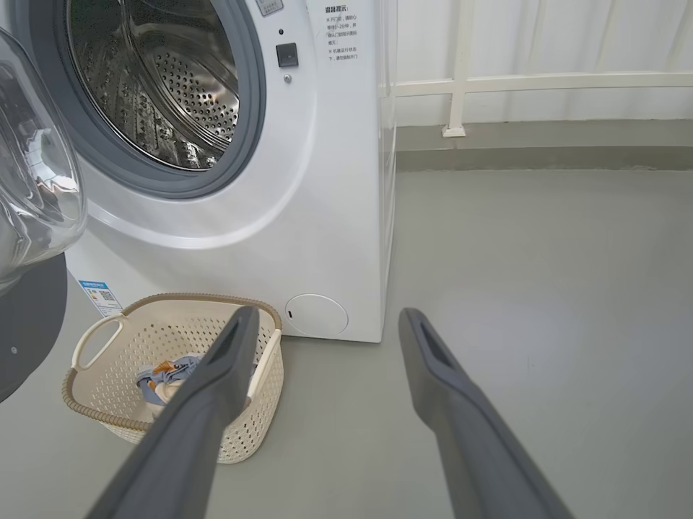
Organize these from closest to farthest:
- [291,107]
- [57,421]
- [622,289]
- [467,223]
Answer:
[291,107] < [57,421] < [622,289] < [467,223]

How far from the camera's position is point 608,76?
1.012 metres

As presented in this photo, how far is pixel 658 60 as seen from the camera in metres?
1.005

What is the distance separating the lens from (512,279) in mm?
718

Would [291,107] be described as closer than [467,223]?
Yes

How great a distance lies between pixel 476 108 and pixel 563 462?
3.446 feet

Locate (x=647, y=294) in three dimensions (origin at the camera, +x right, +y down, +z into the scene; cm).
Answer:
(53.0, 6.2, 65.9)

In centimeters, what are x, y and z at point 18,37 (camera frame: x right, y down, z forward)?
(-37.8, -25.8, 36.7)

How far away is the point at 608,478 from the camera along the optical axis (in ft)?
1.435

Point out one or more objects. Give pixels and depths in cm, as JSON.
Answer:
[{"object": "basket", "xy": [94, 339], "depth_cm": 48.9}]

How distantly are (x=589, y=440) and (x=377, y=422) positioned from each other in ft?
0.885

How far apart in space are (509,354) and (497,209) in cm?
45.0

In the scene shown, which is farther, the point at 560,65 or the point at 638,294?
the point at 560,65

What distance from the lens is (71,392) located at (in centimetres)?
42.8

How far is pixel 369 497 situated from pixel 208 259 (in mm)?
389

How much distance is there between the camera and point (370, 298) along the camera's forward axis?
1.731ft

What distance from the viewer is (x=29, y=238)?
10.65 inches

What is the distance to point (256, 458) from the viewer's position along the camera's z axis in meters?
0.480
